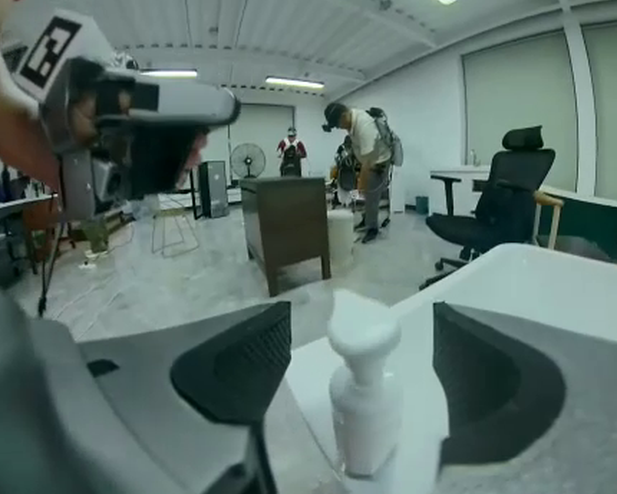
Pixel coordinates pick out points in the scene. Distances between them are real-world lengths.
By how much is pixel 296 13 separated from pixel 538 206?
3.343m

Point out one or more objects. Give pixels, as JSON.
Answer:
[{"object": "bottle", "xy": [358, 407]}]

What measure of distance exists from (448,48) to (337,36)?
5.788ft

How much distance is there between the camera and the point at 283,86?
4.425 m

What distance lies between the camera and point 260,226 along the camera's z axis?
1309mm

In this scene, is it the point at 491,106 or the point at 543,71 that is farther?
the point at 491,106

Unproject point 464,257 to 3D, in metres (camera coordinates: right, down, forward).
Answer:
(0.942, 0.105, 1.132)

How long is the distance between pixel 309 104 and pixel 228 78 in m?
2.107

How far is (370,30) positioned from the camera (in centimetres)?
206.8

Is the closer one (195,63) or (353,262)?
(353,262)

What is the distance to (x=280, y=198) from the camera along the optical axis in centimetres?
129.7

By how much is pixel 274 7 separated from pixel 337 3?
883 millimetres

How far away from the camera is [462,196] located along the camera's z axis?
2156mm

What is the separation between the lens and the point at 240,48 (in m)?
2.684

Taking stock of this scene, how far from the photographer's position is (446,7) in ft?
4.076

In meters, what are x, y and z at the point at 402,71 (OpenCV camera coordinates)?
(1.587, -3.150, 2.833)

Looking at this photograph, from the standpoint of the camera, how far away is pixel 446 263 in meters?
1.469

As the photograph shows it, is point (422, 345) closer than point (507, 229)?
Yes
